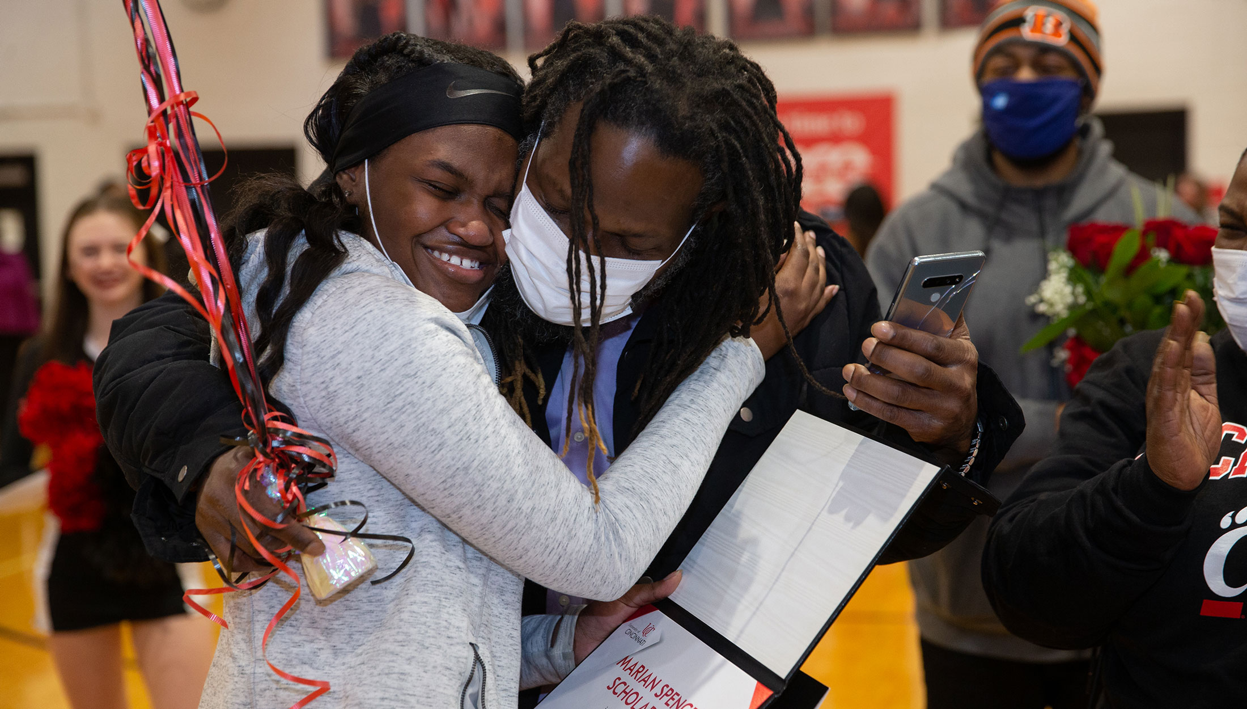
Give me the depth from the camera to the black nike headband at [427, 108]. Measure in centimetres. That's 128 centimetres.
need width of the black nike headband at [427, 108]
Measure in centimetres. About 6 centimetres.
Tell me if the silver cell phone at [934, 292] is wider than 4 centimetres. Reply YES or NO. YES
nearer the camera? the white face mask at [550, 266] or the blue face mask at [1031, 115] The nearer one is the white face mask.
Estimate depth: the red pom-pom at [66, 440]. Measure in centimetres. Roughly 213 centimetres.
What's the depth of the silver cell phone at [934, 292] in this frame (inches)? Roughly 48 inches from the viewpoint.
